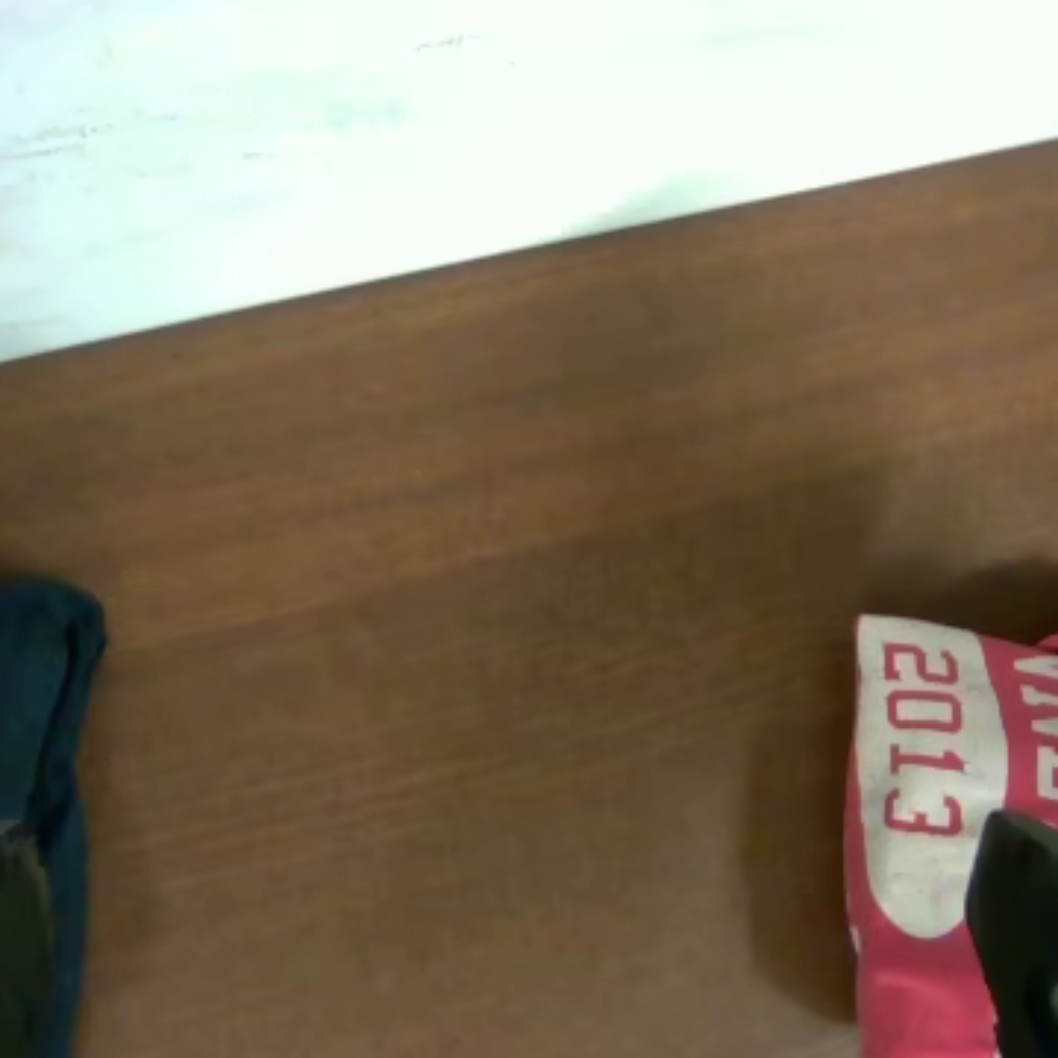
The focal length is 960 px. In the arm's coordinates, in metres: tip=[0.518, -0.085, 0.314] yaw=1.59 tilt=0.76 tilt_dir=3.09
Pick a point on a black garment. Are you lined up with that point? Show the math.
Black garment: pixel (27, 621)
Spot straight below the gripper: (463, 836)
Gap right in the picture ≈ -0.176 m
Gap up in the picture ≈ 0.079 m
Picture right, in the arm's axes = (cos(yaw), sin(yaw)) = (cos(1.59), sin(1.59)) = (-0.019, 1.000)
Picture up, in the arm's axes = (-sin(yaw), cos(yaw)) = (-1.000, -0.019)
Move = gap right × picture right + gap up × picture up = -0.176 × (-0.019, 1.000) + 0.079 × (-1.000, -0.019) = (-0.076, -0.178) m
Target = tip + move = (0.518, -0.085) + (-0.076, -0.178) = (0.442, -0.263) m
Length of the move = √((-0.076)² + (-0.178)²) = 0.194 m
Lined up (within 0.02 m)? 0.194 ≥ 0.02, so no
